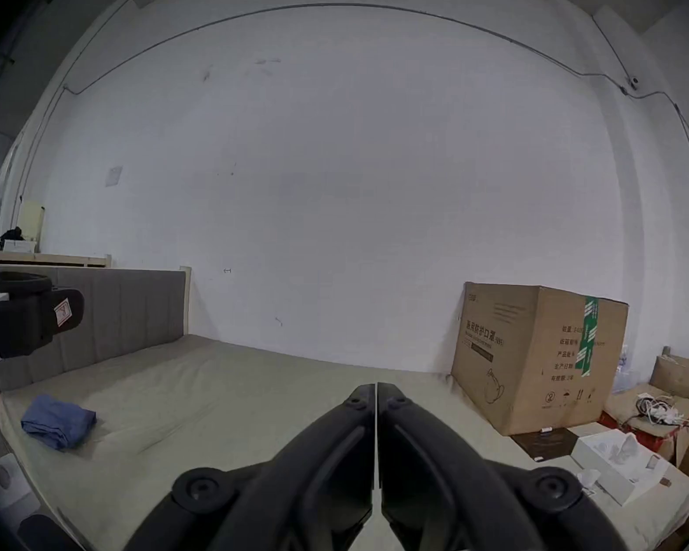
How far is pixel (483, 304) to pixel (372, 255)? (Unit: m)
=> 0.58 meters.
i need the depth for pixel (435, 261)
(Unit: m)
=> 1.21 meters.
Pixel (483, 304) — depth? (Unit: m)
=> 0.95 meters.
